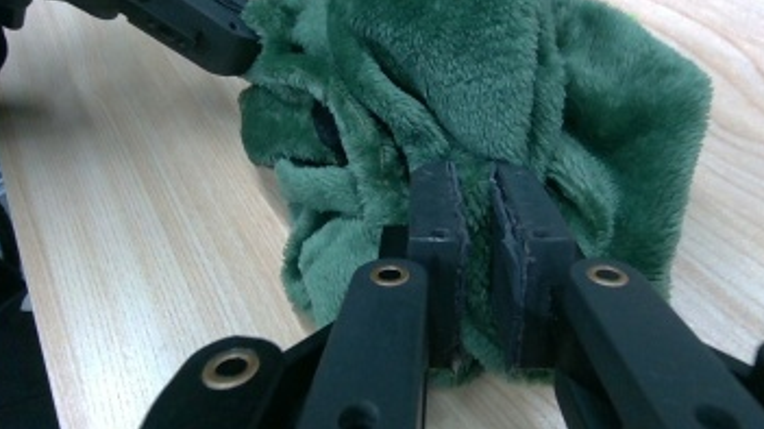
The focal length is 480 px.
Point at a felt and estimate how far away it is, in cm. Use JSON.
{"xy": [436, 57], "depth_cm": 11.8}
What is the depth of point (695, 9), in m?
0.19
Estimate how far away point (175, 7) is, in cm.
15.2
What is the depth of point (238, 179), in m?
0.19
